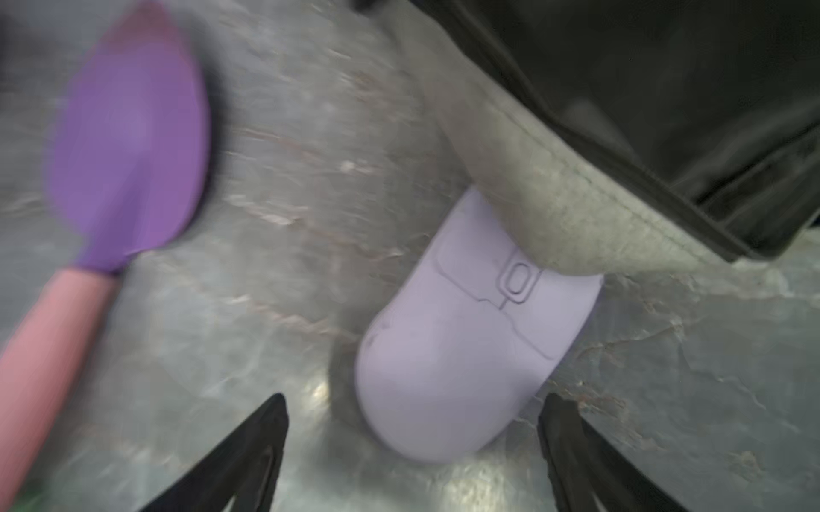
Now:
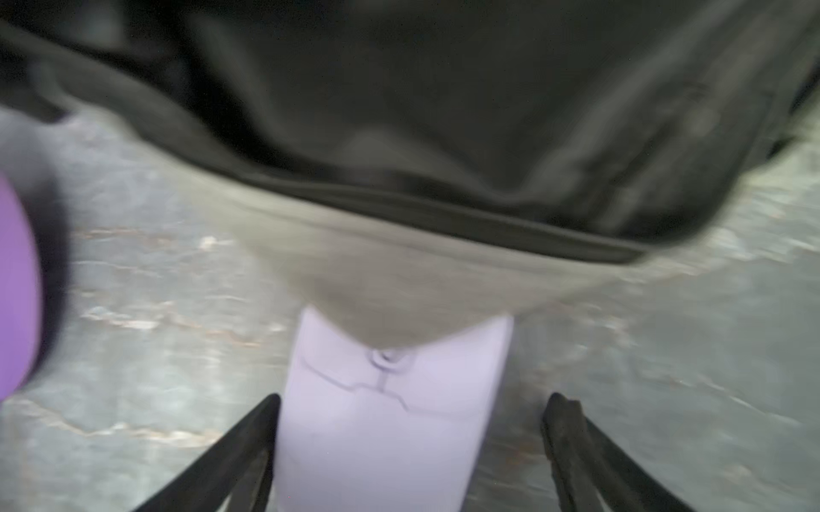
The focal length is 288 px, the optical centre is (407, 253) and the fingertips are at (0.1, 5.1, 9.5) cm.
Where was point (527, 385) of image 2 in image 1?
[594, 350]
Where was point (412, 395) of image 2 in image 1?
[521, 322]
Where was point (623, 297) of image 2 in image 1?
[686, 302]
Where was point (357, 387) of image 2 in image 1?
[483, 300]
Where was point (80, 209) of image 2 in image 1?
[236, 107]
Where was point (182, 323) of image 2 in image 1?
[314, 227]
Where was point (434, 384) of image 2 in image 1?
[538, 319]
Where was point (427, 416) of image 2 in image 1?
[527, 346]
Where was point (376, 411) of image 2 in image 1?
[488, 325]
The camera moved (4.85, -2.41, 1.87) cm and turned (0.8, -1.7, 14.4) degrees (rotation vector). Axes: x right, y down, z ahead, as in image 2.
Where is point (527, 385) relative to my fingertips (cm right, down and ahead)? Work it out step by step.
In image 1: (594, 350)
Lens distortion: small
With the camera's turn undone = (594, 350) rotated by (-0.8, 1.7, -14.4) degrees = (626, 305)
Parallax in x = 626 − 527 = 99 px
Pixels from centre = 626 − 407 = 219 px
Depth = (focal length × move right − pixels from centre × move ahead) ÷ parallax = (288 × 4.85 − 219 × 1.87) ÷ 99 = (1396.8 − 409.53) ÷ 99 = 987.27 ÷ 99 = 10.0 cm
Right of the camera ≈ 4.2 cm
Down from the camera ≈ 4.3 cm
From the fingertips = (right, down, depth) − fingertips = (4.2, 4.3, 10.0) − (0.1, 5.1, 9.5) = (4.1, -0.8, 0.5) cm
Between the fingers? maybe
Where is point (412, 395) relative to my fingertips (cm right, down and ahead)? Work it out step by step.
In image 1: (521, 322)
Lens distortion: small
With the camera's turn undone = (521, 322) rotated by (-0.8, 1.7, -14.4) degrees = (546, 295)
Parallax in x = 546 − 412 = 134 px
Pixels from centre = 546 − 407 = 139 px
Depth = (focal length × move right − pixels from centre × move ahead) ÷ parallax = (288 × 4.85 − 139 × 1.87) ÷ 134 = (1396.8 − 259.93) ÷ 134 = 1136.87 ÷ 134 = 8.5 cm
Right of the camera ≈ 0.1 cm
Down from the camera ≈ 3.9 cm
From the fingertips = (right, down, depth) − fingertips = (0.1, 3.9, 8.5) − (0.1, 5.1, 9.5) = (0.0, -1.2, -1.0) cm
Between the fingers? maybe
